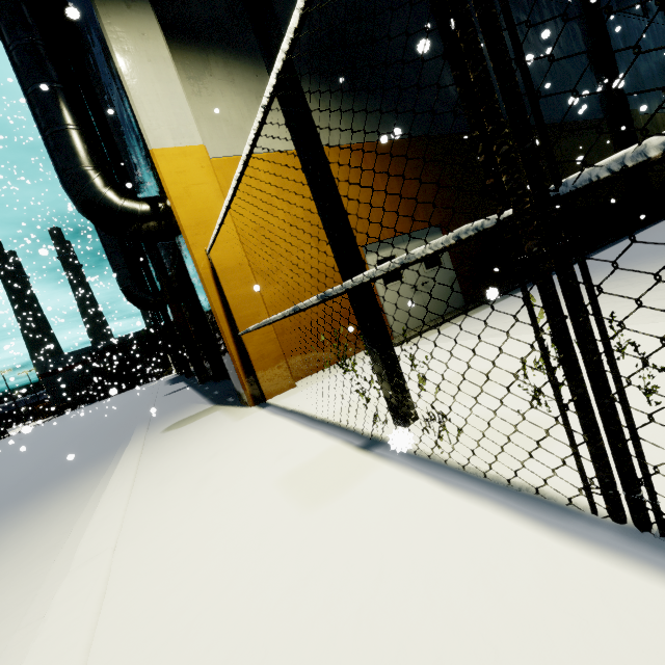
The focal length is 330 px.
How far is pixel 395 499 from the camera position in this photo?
6.82 ft

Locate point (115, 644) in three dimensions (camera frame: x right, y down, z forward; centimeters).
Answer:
(-113, 162, 173)

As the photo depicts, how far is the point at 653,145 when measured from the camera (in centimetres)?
94

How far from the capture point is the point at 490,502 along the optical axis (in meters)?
1.76

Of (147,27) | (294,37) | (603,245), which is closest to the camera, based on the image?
(294,37)

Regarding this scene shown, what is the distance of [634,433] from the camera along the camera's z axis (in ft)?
4.03

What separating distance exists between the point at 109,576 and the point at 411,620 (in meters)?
2.27

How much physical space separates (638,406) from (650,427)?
26 centimetres

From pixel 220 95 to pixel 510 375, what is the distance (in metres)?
7.80

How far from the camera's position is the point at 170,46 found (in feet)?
21.9

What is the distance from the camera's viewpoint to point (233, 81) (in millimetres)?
7191

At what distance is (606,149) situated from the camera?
48.0ft

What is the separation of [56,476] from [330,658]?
376 inches

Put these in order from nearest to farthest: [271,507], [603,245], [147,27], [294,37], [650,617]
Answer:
[650,617]
[294,37]
[271,507]
[147,27]
[603,245]

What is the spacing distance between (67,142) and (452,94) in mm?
10423

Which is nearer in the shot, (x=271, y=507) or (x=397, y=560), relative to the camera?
(x=397, y=560)

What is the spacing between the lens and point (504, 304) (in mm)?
8203

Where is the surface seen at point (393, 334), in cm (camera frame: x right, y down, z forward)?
(158, 4, 866)

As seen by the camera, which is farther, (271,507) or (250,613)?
(271,507)

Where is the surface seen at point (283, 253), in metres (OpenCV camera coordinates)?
(-1.09, -1.75, 7.34)

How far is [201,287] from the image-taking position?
20.5 ft

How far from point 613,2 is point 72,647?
91.1 ft
